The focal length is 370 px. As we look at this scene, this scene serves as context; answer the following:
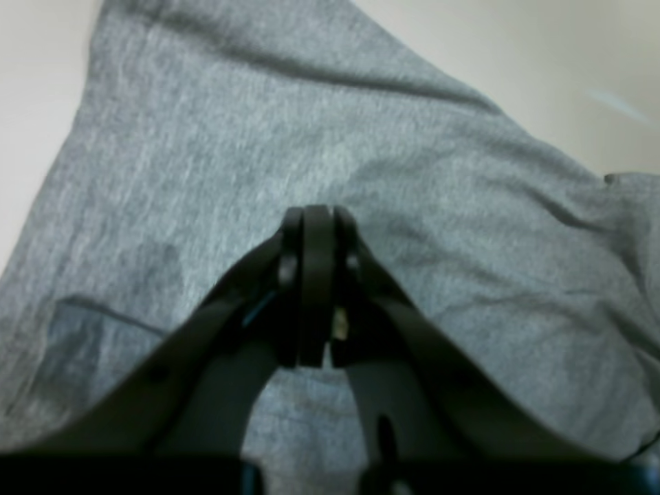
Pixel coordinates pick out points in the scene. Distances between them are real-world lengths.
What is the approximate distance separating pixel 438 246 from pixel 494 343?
0.280 feet

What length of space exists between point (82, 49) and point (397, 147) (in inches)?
6.92

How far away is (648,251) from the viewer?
357 mm

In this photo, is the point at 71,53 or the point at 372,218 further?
the point at 372,218

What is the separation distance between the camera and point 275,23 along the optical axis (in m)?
0.208

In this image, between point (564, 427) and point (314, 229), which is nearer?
point (314, 229)

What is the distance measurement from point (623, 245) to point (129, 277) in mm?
397

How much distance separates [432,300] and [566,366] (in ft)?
0.419

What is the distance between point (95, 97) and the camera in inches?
6.65

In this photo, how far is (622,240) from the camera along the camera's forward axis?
1.121ft

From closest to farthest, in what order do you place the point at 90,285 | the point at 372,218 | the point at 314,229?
the point at 314,229
the point at 90,285
the point at 372,218

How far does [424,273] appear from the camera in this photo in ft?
0.808

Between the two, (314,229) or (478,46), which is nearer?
(314,229)

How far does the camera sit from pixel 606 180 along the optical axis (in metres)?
0.340

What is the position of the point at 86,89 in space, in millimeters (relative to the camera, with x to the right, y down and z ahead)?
(-112, -73, 168)

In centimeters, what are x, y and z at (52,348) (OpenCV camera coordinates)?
(-11.9, 4.4, 15.5)

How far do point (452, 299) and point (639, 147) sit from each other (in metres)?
0.270

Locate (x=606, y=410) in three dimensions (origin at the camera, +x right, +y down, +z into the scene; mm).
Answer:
(219, 130, 299)

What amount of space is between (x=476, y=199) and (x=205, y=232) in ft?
0.620

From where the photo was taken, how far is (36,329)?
15.3 centimetres

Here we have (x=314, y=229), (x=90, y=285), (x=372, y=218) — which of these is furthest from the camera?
(x=372, y=218)

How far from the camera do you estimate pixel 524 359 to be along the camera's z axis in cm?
27.5

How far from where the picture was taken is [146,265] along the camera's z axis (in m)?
0.174
